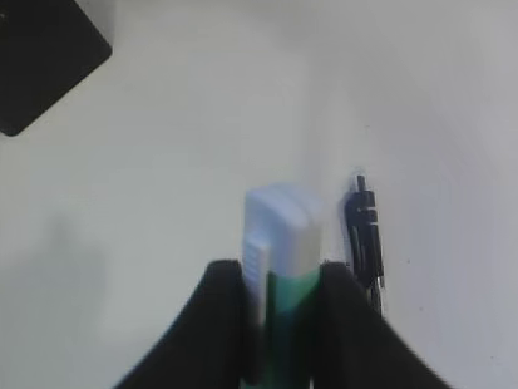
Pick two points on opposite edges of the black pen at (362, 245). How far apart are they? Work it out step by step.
Real span ≈ 1.5 cm
Endpoints: (351, 247), (381, 244)
Span in pixels = √((381 - 351)² + (247 - 244)²) = 30 px
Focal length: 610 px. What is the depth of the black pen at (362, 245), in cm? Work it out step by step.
Distance from the camera = focal length · real span / span in pixels = 610 · 1.5 / 30 = 30.5 cm
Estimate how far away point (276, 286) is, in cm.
10.2
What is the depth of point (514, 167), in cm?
31.5
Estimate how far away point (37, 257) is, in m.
0.32
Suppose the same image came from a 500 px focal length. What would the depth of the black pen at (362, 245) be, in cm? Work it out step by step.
Distance from the camera = focal length · real span / span in pixels = 500 · 1.5 / 30 = 25.0 cm
